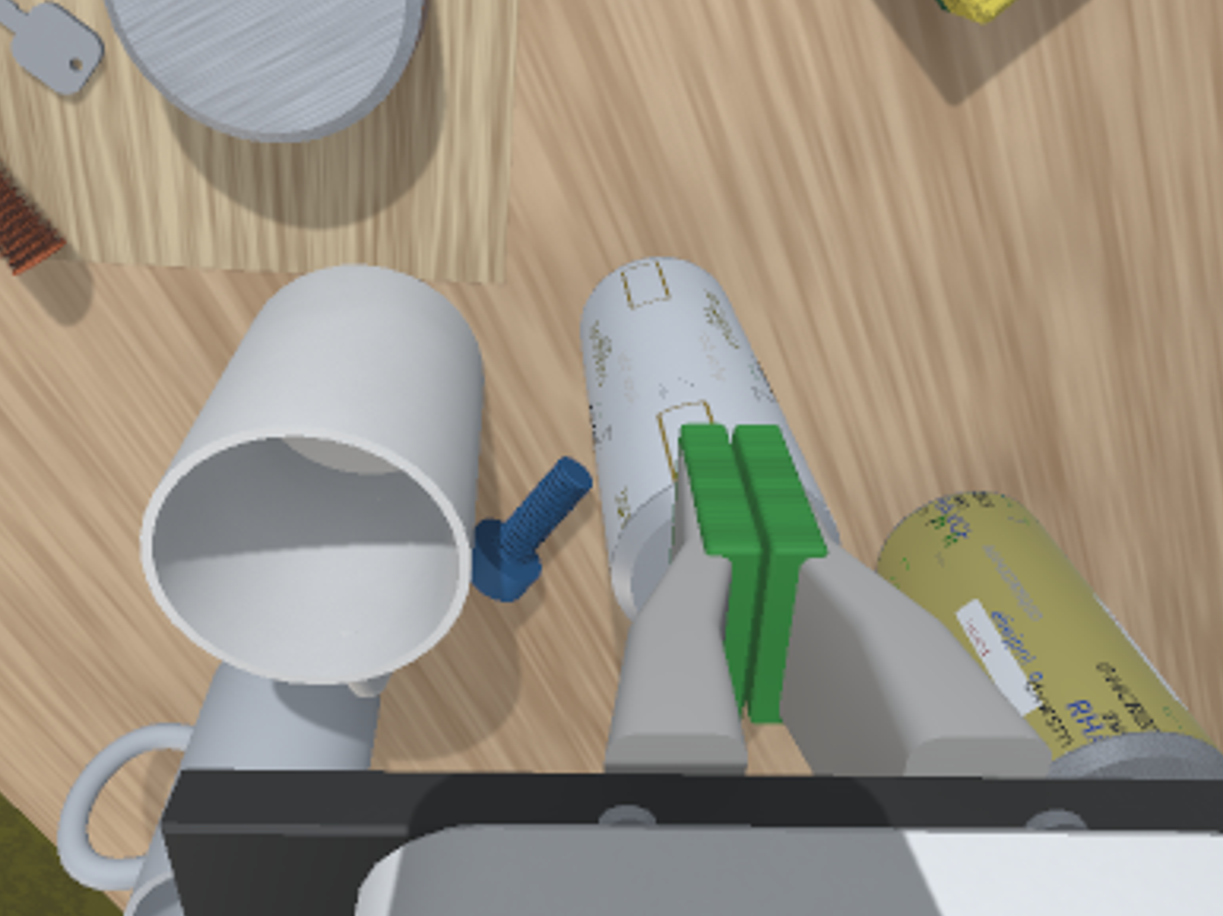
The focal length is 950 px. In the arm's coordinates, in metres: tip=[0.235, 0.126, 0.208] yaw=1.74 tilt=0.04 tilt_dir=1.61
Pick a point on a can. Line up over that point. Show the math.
Can: pixel (657, 385)
Going straight down, the gripper lands at: (606, 139)
Error right in the picture ≈ 0.007 m
Error up in the picture ≈ -0.042 m
Picture right, in the arm's axes = (cos(yaw), sin(yaw)) = (cos(1.74), sin(1.74)) = (-0.168, 0.986)
Picture up, in the arm's axes = (-sin(yaw), cos(yaw)) = (-0.986, -0.168)
Move = error right × picture right + error up × picture up = 0.007 × (-0.168, 0.986) + (-0.042) × (-0.986, -0.168) = (0.040, 0.014) m
Goal = tip + move = (0.235, 0.126) + (0.040, 0.014) = (0.275, 0.140) m
Distance to move = √(0.040² + 0.014²) = 0.042 m
Lined up before the move (within 0.02 m)? 0.042 ≥ 0.02, so no
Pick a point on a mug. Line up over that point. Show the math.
Mug: pixel (318, 511)
Going straight down, the gripper lands at: (606, 139)
Error right in the picture ≈ -0.099 m
Error up in the picture ≈ -0.122 m
Picture right, in the arm's axes = (cos(yaw), sin(yaw)) = (cos(1.74), sin(1.74)) = (-0.168, 0.986)
Picture up, in the arm's axes = (-sin(yaw), cos(yaw)) = (-0.986, -0.168)
Move = error right × picture right + error up × picture up = -0.099 × (-0.168, 0.986) + (-0.122) × (-0.986, -0.168) = (0.137, -0.077) m
Goal = tip + move = (0.235, 0.126) + (0.137, -0.077) = (0.372, 0.049) m
Distance to move = √(0.137² + (-0.077)²) = 0.157 m
Lined up before the move (within 0.02 m)? 0.157 ≥ 0.02, so no
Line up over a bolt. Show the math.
Bolt: pixel (514, 543)
Going straight down, the gripper lands at: (606, 139)
Error right in the picture ≈ -0.031 m
Error up in the picture ≈ -0.146 m
Picture right, in the arm's axes = (cos(yaw), sin(yaw)) = (cos(1.74), sin(1.74)) = (-0.168, 0.986)
Picture up, in the arm's axes = (-sin(yaw), cos(yaw)) = (-0.986, -0.168)
Move = error right × picture right + error up × picture up = -0.031 × (-0.168, 0.986) + (-0.146) × (-0.986, -0.168) = (0.149, -0.006) m
Goal = tip + move = (0.235, 0.126) + (0.149, -0.006) = (0.384, 0.120) m
Distance to move = √(0.149² + (-0.006)²) = 0.149 m
Lined up before the move (within 0.02 m)? 0.149 ≥ 0.02, so no
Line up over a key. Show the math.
Key: pixel (39, 36)
Going straight down, the gripper lands at: (606, 139)
Error right in the picture ≈ -0.170 m
Error up in the picture ≈ 0.032 m
Picture right, in the arm's axes = (cos(yaw), sin(yaw)) = (cos(1.74), sin(1.74)) = (-0.168, 0.986)
Picture up, in the arm's axes = (-sin(yaw), cos(yaw)) = (-0.986, -0.168)
Move = error right × picture right + error up × picture up = -0.170 × (-0.168, 0.986) + 0.032 × (-0.986, -0.168) = (-0.003, -0.173) m
Goal = tip + move = (0.235, 0.126) + (-0.003, -0.173) = (0.232, -0.047) m
Distance to move = √((-0.003)² + (-0.173)²) = 0.173 m
Lined up before the move (within 0.02 m)? 0.173 ≥ 0.02, so no
